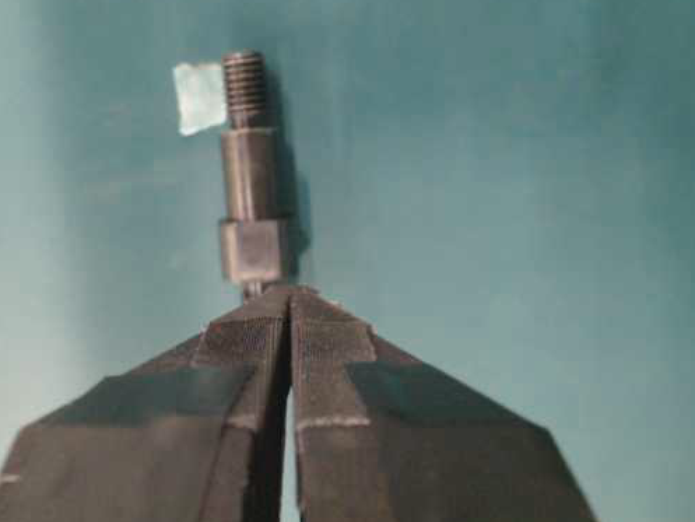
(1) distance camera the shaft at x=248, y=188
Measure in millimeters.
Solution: 218 millimeters.
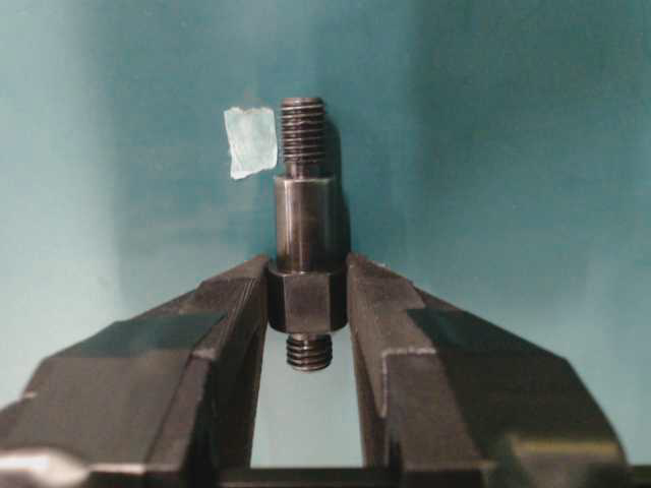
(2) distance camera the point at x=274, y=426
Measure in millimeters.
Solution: 183 millimeters.
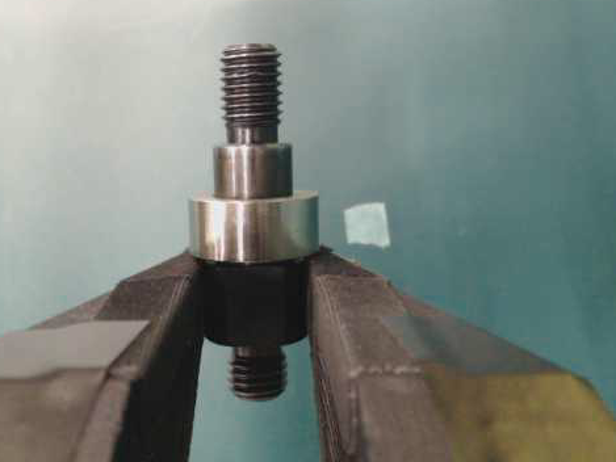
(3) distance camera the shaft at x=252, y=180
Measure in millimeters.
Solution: 142 millimeters.
